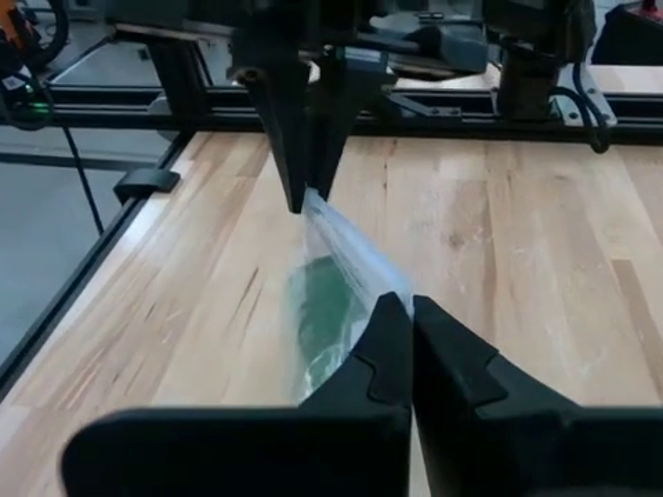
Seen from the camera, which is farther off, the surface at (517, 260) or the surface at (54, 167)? surface at (54, 167)
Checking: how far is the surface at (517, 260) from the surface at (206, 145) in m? 0.339
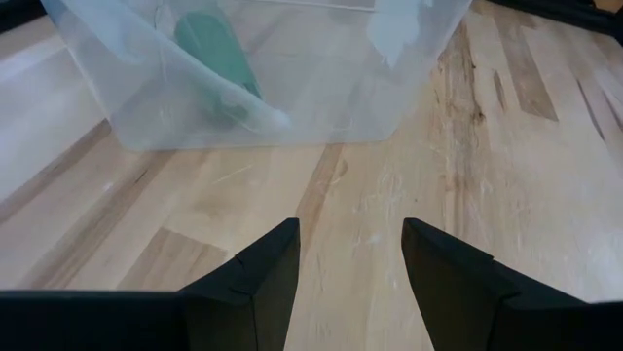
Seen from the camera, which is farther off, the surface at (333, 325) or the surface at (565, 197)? surface at (565, 197)
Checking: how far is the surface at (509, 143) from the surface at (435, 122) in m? 0.070
